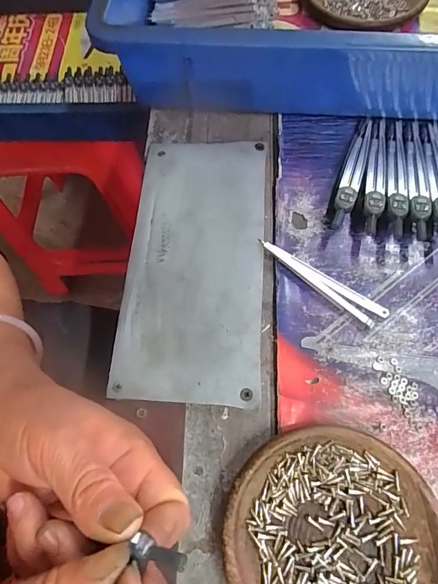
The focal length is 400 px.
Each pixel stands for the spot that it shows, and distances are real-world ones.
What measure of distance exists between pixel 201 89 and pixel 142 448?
261 mm

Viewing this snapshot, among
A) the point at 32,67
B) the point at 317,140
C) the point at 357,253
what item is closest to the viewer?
the point at 357,253

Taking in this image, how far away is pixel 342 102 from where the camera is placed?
12.12 inches

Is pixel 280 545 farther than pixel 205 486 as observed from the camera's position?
No

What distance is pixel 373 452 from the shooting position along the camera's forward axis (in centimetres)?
22.4

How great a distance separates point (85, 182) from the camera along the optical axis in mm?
1061

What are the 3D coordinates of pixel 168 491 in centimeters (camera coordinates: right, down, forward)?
(-2.4, 9.7, 19.8)

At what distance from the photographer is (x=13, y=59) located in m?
0.606

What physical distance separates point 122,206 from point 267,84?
0.421m

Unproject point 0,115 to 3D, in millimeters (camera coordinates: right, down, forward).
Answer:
(-266, -217, 496)

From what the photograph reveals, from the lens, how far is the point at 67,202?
3.497ft

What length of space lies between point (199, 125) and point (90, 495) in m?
0.284

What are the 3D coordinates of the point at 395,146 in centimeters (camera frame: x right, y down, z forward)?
(13.7, -11.3, 30.4)

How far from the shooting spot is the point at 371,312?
0.264 m

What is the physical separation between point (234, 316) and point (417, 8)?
0.321 metres

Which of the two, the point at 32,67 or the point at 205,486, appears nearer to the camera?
the point at 205,486

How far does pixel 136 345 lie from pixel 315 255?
0.456 ft

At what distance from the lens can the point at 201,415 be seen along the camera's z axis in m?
0.253

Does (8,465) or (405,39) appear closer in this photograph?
(8,465)

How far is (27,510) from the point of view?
0.186 meters

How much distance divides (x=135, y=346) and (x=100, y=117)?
35.3 centimetres

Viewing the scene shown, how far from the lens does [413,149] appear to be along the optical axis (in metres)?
0.301

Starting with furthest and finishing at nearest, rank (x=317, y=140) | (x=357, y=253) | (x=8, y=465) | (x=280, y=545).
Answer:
(x=317, y=140) > (x=357, y=253) > (x=280, y=545) > (x=8, y=465)
